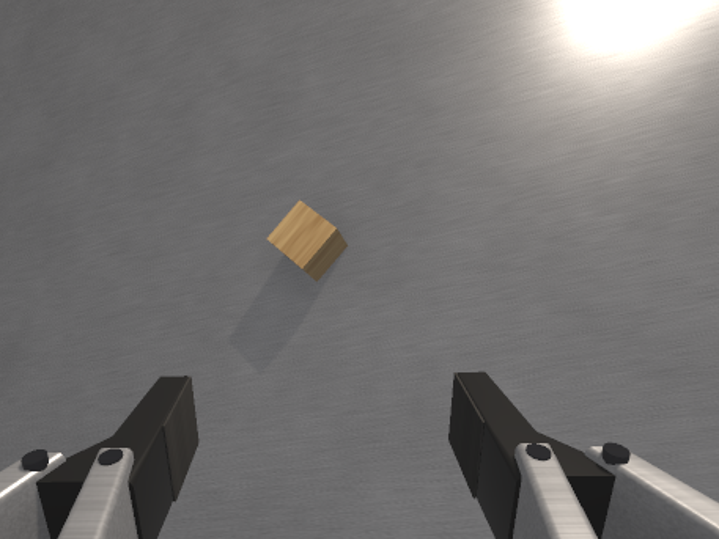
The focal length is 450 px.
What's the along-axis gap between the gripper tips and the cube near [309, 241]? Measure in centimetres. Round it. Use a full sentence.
Ignoring sideways offset, the cube near [309, 241] is ahead of the fingertips along the tool axis by 20 centimetres.
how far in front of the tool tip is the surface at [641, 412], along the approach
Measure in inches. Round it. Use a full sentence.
Ignoring sideways offset, the surface at [641, 412] is ahead of the fingertips along the tool axis by 5 inches.
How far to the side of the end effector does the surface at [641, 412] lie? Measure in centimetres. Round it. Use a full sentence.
The side offset from the fingertips to the surface at [641, 412] works out to 19 centimetres to the right.
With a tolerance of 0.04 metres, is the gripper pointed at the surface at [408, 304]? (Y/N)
N
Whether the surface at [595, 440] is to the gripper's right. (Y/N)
Y
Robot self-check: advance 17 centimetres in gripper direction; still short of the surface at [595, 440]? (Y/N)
N
